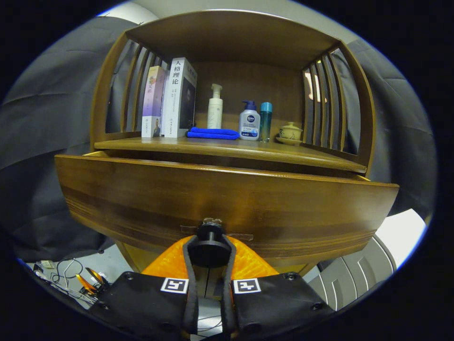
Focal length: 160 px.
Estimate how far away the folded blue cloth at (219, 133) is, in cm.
40.2
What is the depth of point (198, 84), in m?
0.48
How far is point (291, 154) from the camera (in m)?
0.19
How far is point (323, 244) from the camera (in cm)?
13.6
